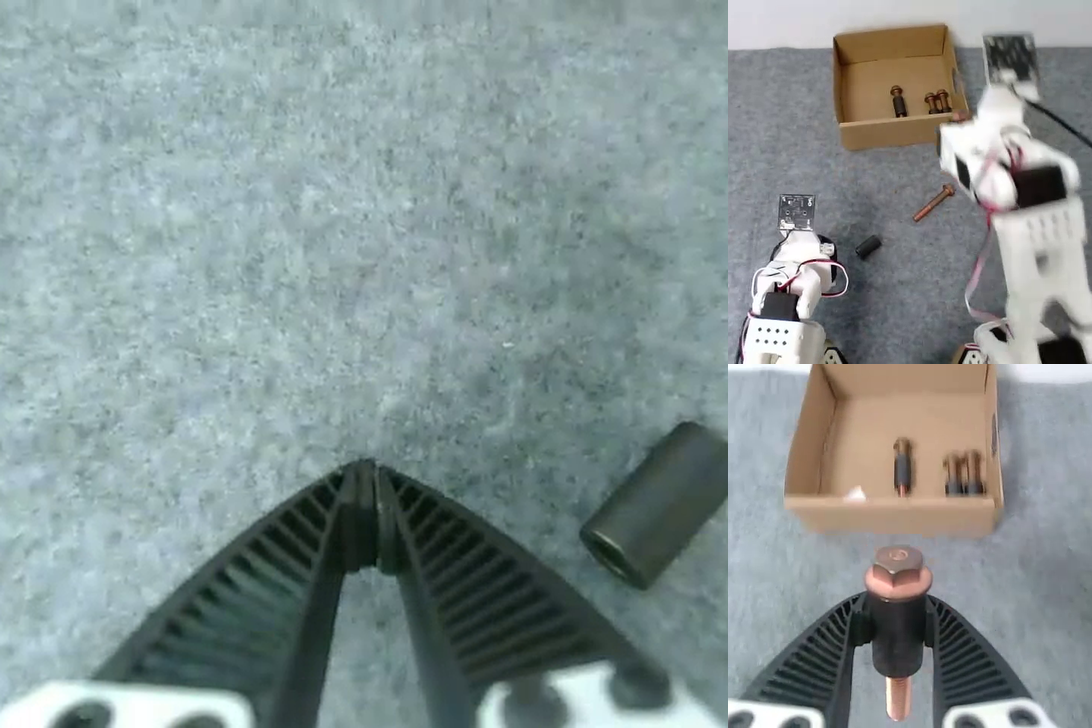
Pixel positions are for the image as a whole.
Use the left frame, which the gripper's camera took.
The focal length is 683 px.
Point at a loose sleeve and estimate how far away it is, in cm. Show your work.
Location: (663, 506)
Endpoints: (607, 566), (722, 439)
Span in pixels = √((722 - 607)² + (566 - 439)²) = 171 px
True span ≈ 3.6 cm
Distance from the camera = focal length · true span / span in pixels = 683 · 3.6 / 171 = 14.4 cm
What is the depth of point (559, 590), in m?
0.09
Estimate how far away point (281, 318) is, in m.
0.17
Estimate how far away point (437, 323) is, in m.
0.17
